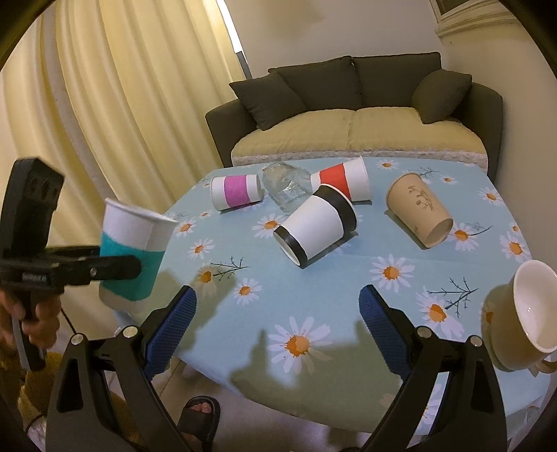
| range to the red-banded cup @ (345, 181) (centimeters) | 30.6 |
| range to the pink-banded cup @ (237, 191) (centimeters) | 39.6 |
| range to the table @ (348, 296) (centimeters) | 21.8 |
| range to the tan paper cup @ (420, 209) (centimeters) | 21.4 |
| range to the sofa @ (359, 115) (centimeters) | 88.0 |
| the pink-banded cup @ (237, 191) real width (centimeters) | 6.5 |
